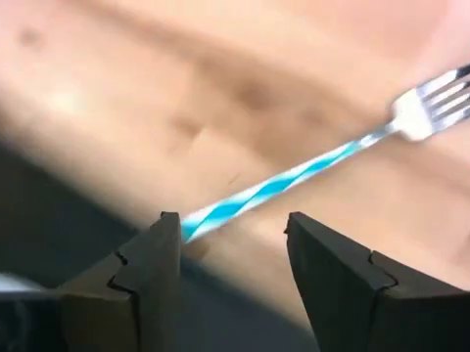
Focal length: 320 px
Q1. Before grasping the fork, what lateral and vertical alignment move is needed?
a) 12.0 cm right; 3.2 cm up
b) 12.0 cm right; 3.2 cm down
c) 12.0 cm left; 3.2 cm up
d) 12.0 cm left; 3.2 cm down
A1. a

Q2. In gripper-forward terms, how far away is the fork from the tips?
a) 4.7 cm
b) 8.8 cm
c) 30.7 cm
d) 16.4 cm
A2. b

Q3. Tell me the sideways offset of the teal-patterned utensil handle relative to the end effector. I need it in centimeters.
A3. 0.8 cm left

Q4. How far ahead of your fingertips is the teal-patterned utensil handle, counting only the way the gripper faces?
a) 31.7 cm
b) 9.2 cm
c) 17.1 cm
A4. b

